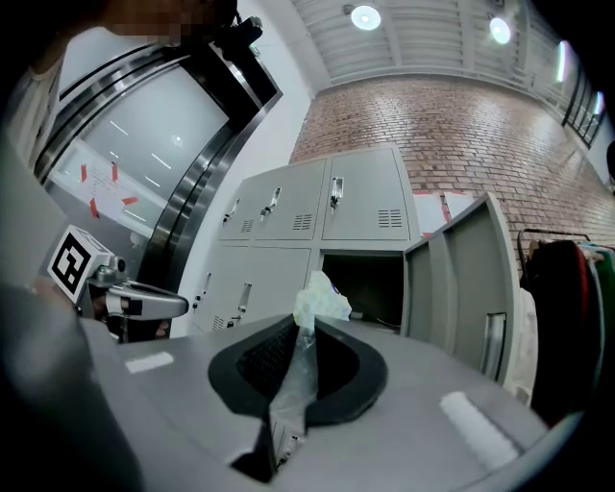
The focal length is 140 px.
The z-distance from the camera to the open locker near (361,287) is 58.9 centimeters.
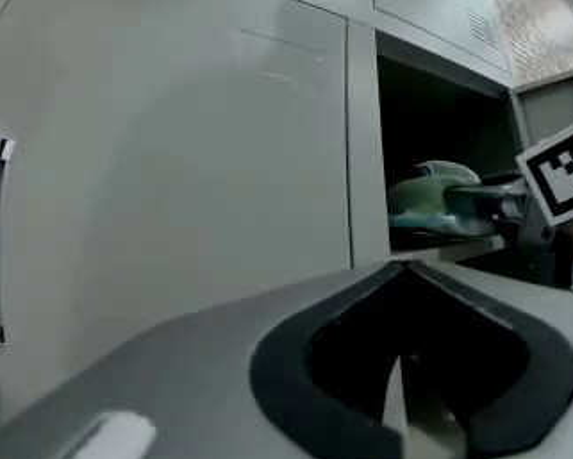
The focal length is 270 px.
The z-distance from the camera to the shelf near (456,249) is 25.5 centimeters.
